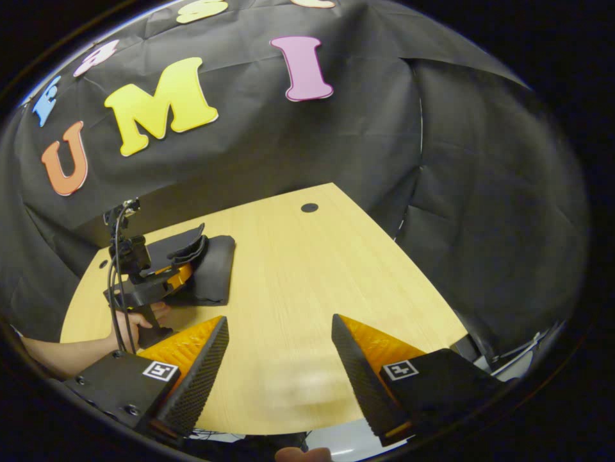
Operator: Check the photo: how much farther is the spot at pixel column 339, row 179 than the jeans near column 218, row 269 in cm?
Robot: 35.2
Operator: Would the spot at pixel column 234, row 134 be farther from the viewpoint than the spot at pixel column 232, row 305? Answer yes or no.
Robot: yes
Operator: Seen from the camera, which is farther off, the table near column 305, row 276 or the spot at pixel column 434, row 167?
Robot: spot at pixel column 434, row 167
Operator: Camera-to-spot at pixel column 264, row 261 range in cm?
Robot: 47.6
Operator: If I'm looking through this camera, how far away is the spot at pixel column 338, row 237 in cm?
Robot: 52.1
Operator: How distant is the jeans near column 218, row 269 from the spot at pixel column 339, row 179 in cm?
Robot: 58.2
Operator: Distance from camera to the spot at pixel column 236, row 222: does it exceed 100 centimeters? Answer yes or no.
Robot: no
